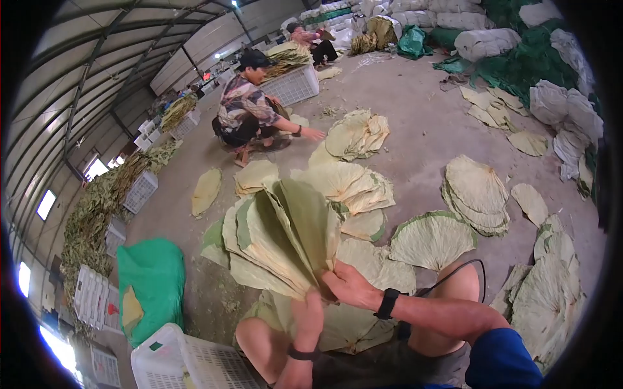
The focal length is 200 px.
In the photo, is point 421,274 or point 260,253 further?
point 421,274

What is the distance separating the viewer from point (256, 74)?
3.742 feet

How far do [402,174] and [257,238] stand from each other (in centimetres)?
90.7

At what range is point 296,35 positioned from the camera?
84.89 inches

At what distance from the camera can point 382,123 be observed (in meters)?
1.26

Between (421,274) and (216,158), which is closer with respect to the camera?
(421,274)

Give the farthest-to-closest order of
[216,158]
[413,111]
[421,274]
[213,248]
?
1. [216,158]
2. [413,111]
3. [421,274]
4. [213,248]

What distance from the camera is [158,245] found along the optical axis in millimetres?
1168

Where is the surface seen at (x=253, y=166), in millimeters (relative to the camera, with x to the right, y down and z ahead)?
(-445, -149, 1578)

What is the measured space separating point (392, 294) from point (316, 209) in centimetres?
19.5

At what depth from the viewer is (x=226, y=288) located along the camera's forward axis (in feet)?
3.26

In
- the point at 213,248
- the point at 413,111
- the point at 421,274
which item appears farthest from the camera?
the point at 413,111

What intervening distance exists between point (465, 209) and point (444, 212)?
0.350 feet

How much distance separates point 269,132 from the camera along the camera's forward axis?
4.846ft

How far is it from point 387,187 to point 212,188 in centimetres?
147.0

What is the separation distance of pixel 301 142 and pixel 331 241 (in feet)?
4.08

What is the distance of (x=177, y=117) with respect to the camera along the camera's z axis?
130.82 inches

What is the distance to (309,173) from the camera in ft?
3.81

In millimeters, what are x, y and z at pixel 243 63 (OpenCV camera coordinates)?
(-436, -822, 1127)

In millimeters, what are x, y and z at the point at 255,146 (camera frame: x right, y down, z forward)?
(-447, -323, 1653)

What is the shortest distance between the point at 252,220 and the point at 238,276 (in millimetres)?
104

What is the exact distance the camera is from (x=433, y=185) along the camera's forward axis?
2.808ft

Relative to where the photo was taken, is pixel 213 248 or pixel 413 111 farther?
pixel 413 111
